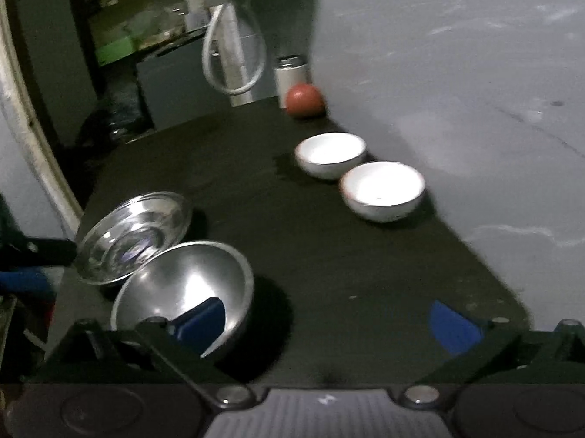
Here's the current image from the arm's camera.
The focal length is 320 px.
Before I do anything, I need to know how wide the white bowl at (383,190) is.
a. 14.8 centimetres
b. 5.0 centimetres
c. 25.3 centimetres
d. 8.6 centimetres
d. 8.6 centimetres
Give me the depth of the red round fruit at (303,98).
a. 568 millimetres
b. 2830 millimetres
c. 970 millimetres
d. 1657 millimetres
a. 568 millimetres
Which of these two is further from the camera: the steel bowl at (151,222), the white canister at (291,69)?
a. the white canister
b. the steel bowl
a. the white canister
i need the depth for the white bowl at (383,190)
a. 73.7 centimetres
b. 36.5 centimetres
b. 36.5 centimetres
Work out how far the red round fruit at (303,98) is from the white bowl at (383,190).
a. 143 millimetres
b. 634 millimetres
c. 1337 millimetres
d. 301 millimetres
d. 301 millimetres
